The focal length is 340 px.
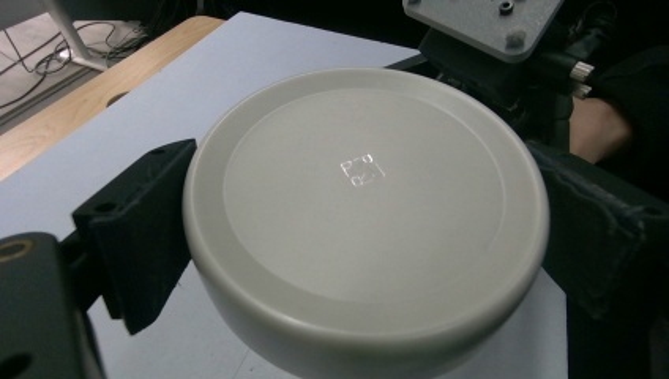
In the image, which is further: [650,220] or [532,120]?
[532,120]

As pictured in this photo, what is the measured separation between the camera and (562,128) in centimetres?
15.2

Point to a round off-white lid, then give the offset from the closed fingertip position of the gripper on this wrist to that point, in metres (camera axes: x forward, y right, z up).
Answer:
[366,206], offset (-0.033, 0.002, -0.008)

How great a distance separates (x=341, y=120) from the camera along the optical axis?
0.293 feet

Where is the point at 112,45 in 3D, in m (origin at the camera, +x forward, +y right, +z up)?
(1.719, -1.124, 0.733)

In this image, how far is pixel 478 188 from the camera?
0.08 metres

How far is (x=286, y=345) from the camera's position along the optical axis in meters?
0.06

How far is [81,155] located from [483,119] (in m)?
0.40

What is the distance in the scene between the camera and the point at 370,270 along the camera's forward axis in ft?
0.22

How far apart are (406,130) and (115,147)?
36.7 cm

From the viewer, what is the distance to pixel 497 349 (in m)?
0.24

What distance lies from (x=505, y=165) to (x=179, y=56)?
54.7 cm

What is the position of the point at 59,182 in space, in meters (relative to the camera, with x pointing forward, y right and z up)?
(0.325, -0.264, 0.007)

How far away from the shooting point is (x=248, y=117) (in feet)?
0.29

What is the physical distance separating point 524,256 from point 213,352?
0.748ft

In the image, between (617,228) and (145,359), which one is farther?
(145,359)

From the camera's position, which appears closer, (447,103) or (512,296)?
(512,296)

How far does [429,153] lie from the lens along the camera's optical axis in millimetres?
83
